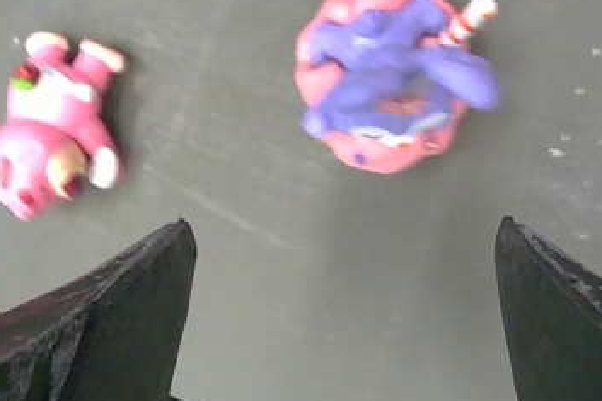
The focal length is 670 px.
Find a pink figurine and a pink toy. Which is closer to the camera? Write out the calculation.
Pink figurine: pixel (52, 144), depth: about 22.7 cm
Pink toy: pixel (382, 110), depth: about 17.9 cm
Comparison: 17.9 < 22.7
Answer: pink toy
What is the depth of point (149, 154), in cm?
25.0
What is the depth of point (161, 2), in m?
0.250
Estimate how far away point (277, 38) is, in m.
0.242
